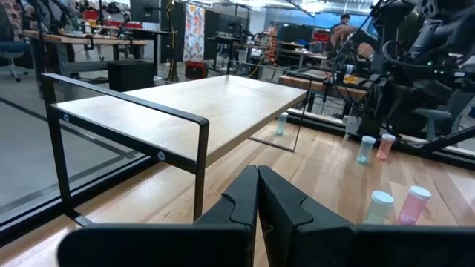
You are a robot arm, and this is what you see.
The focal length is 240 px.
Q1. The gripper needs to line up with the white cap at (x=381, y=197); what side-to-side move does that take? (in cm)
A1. 17.7 centimetres to the right.

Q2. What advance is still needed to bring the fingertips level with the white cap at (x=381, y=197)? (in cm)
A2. 17.2 centimetres.

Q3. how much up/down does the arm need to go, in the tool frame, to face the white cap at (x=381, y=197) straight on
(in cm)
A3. 12.9 centimetres down.

